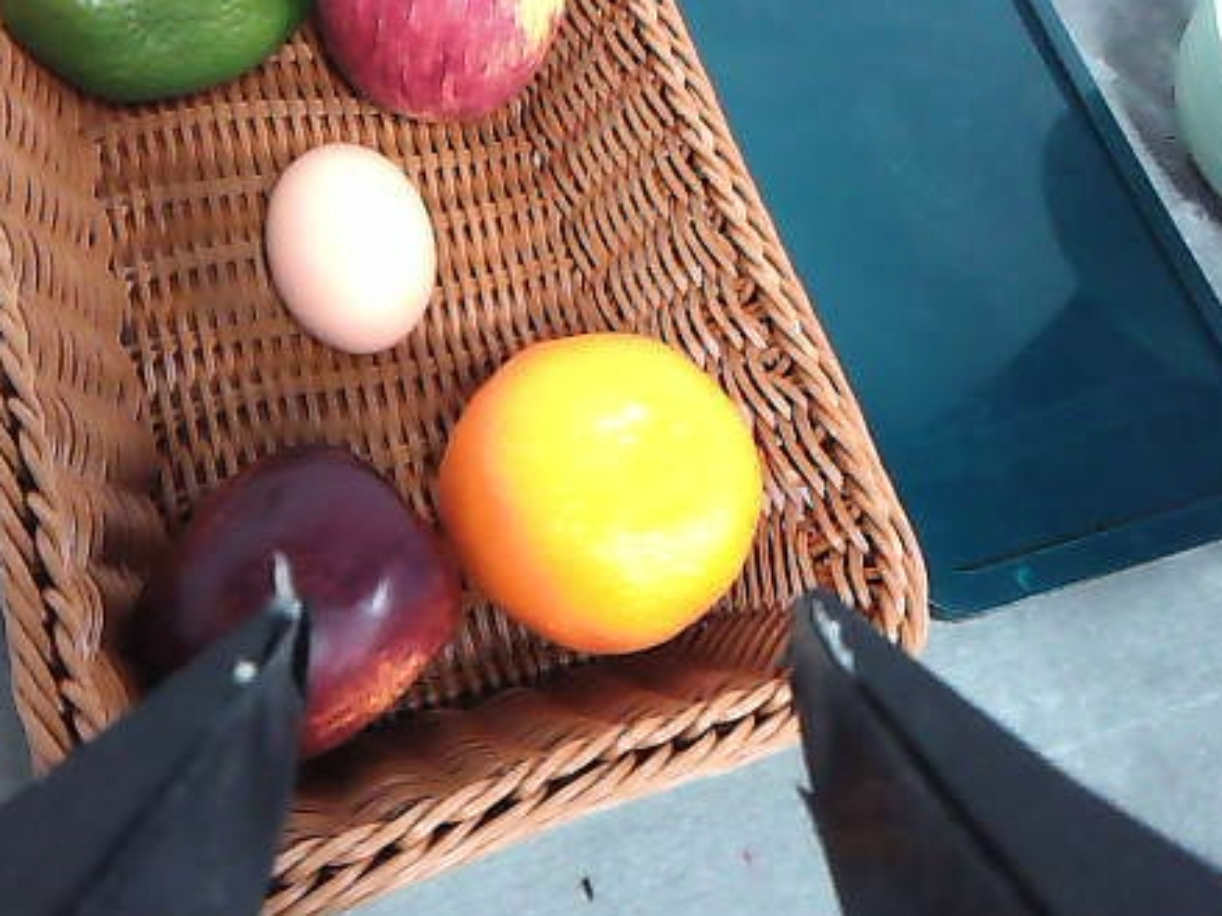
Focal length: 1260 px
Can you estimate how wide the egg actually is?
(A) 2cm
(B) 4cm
B
